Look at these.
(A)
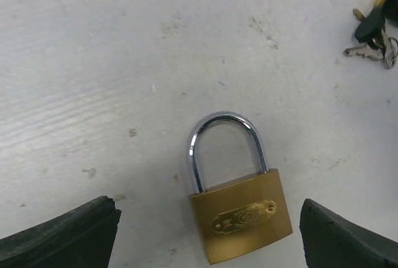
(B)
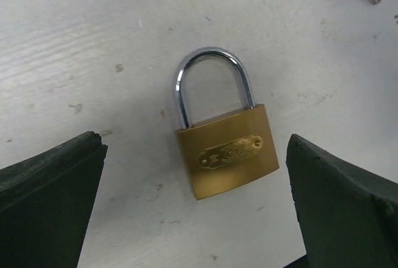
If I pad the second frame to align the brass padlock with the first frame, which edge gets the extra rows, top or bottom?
top
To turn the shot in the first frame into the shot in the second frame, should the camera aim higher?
no
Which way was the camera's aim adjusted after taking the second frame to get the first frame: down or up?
up
